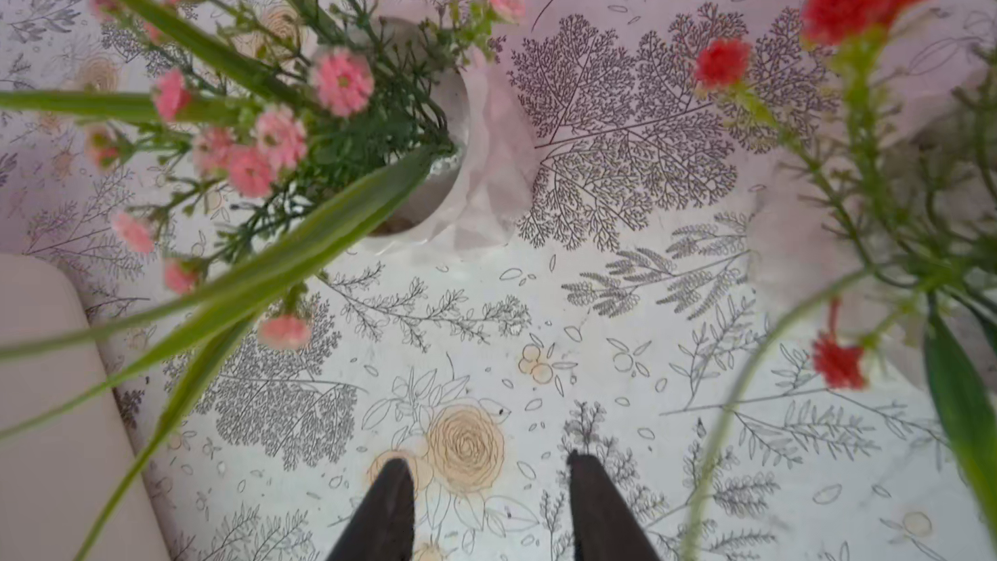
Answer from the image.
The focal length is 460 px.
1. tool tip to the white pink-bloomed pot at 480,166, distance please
90 millimetres
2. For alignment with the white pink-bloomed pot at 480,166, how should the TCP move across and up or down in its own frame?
left 4 millimetres and up 37 millimetres
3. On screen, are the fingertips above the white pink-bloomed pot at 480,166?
no
